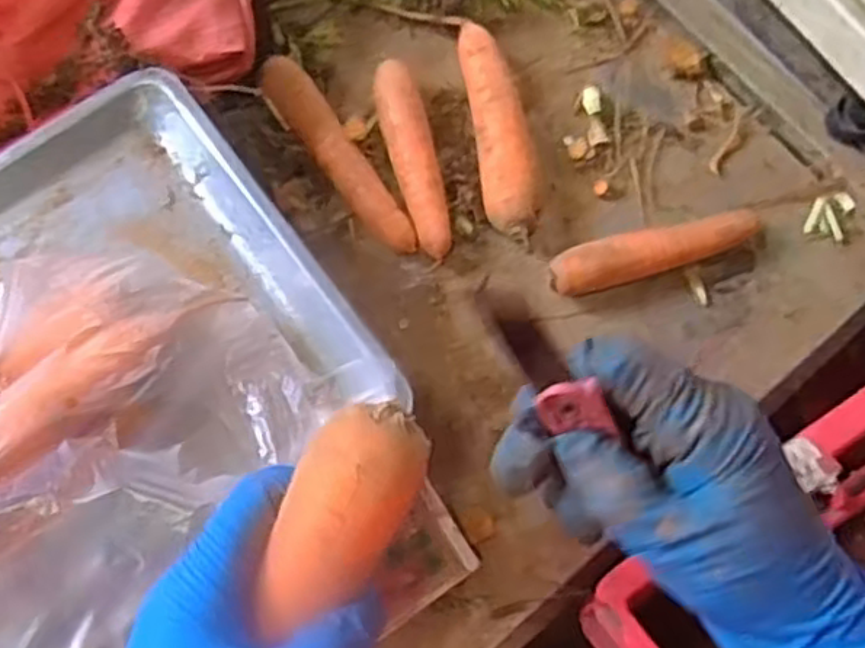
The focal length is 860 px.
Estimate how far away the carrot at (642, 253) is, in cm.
53.6
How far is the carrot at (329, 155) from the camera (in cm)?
54.9
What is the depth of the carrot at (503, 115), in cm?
54.4
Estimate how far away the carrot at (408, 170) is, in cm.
54.6
